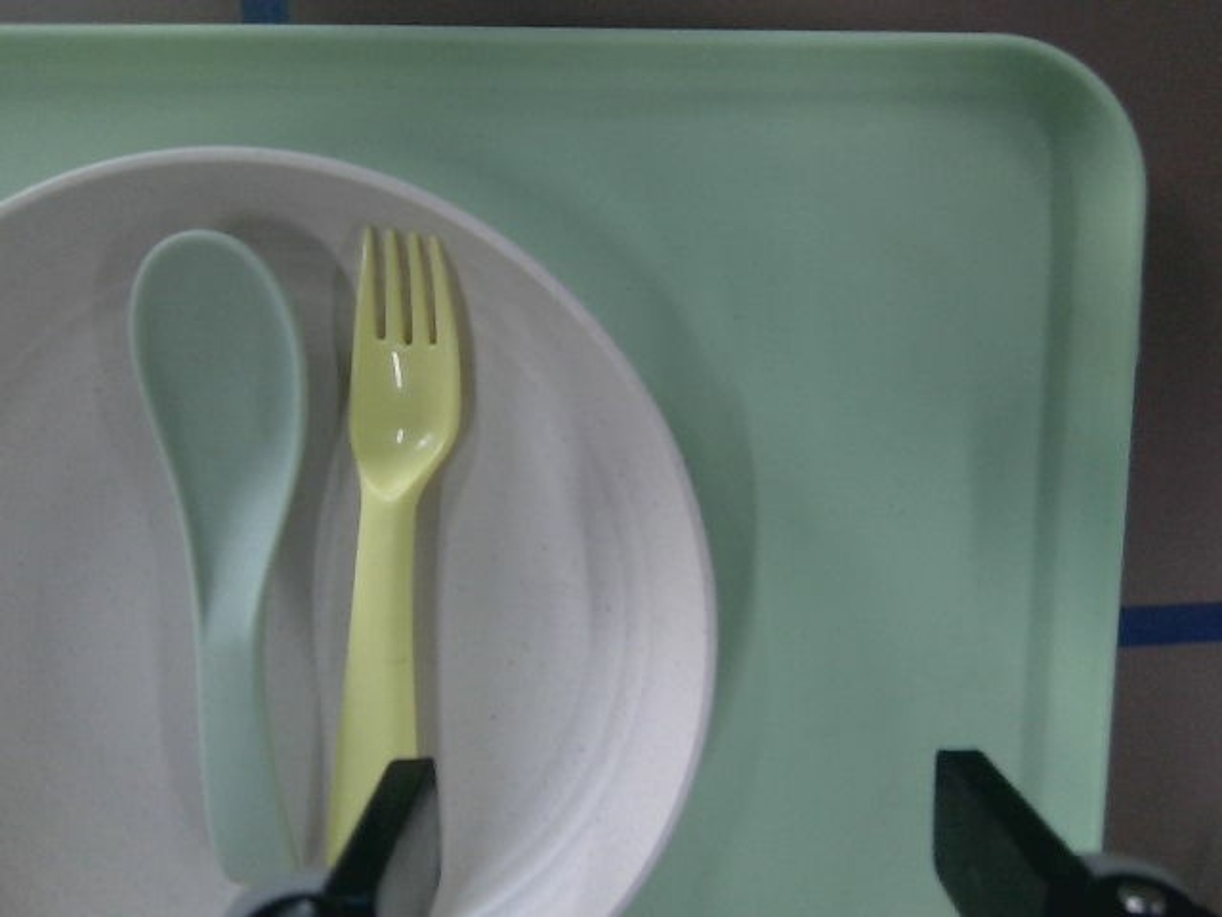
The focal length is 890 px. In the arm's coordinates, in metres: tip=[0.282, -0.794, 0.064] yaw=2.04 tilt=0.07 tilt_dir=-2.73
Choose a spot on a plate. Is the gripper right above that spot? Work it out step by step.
Plate: pixel (569, 629)
Going straight down, the gripper lands at: (671, 727)
Gap right in the picture ≈ -0.022 m
Gap up in the picture ≈ 0.018 m
Picture right, in the arm's axes = (cos(yaw), sin(yaw)) = (cos(2.04), sin(2.04)) = (-0.452, 0.892)
Picture up, in the arm's axes = (-sin(yaw), cos(yaw)) = (-0.892, -0.452)
Move = gap right * picture right + gap up * picture up = -0.022 * (-0.452, 0.892) + 0.018 * (-0.892, -0.452) = (-0.006, -0.028) m
Target = tip + move = (0.282, -0.794) + (-0.006, -0.028) = (0.276, -0.822) m
Distance to move = sqrt((-0.006)^2 + (-0.028)^2) = 0.029 m
Lined up (within 0.02 m)? 0.029 >= 0.02, so no
